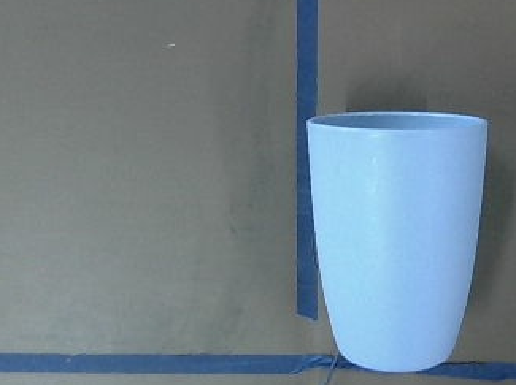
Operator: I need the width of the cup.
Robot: 2.6 inches
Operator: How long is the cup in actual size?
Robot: 4.6 inches
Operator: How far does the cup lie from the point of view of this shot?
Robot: 11.3 inches
